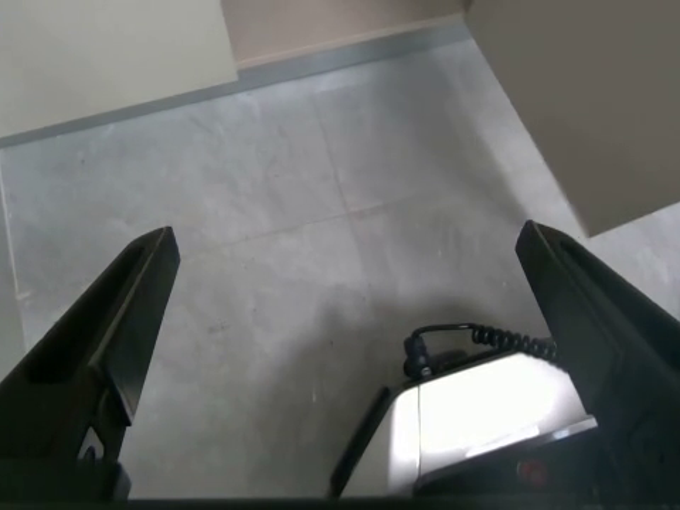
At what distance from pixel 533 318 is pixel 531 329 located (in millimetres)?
18

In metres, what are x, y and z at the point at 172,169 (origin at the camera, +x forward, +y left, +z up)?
(0.762, 0.282, 0.144)

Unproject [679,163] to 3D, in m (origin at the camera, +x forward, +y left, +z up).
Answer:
(0.483, -0.340, 0.092)

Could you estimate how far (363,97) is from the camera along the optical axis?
0.82m

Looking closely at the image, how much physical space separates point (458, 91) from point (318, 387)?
0.57 metres

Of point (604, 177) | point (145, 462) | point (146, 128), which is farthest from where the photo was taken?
point (146, 128)

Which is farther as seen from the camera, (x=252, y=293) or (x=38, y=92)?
(x=252, y=293)

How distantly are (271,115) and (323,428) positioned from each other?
0.52m

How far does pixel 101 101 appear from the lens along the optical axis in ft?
2.07

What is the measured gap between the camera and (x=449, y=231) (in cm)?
78.4

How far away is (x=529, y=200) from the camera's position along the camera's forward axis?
0.81 m

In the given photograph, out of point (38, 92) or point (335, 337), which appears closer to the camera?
point (38, 92)

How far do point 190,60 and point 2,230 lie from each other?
0.41 metres

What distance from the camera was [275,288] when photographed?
737 millimetres

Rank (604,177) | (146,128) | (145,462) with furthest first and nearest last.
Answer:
1. (146,128)
2. (145,462)
3. (604,177)

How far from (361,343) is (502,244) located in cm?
28.7

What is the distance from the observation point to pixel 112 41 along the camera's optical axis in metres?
0.54

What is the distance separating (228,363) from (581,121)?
583 millimetres

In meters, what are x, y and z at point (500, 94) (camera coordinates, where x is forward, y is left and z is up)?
(0.853, -0.288, 0.290)

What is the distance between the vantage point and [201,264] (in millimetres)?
735

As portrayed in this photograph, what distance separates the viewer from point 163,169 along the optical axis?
2.497 feet

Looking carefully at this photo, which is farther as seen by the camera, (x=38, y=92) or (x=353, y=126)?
(x=353, y=126)

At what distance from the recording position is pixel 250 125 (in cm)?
79.2
